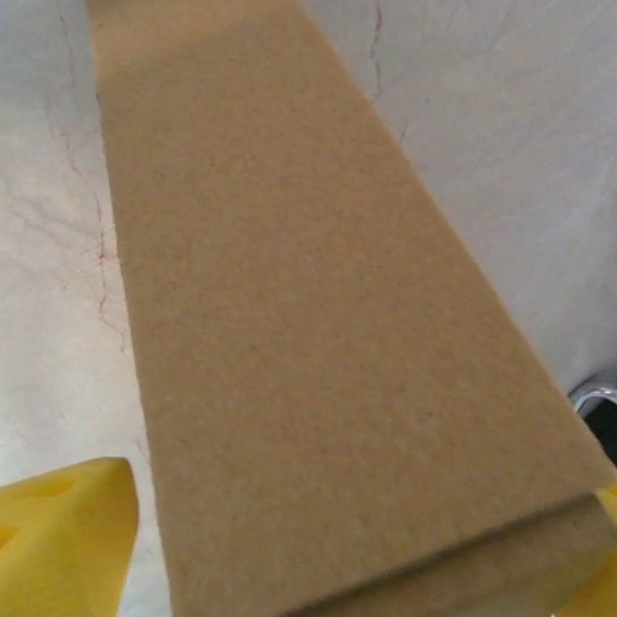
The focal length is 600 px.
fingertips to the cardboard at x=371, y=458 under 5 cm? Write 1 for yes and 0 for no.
1
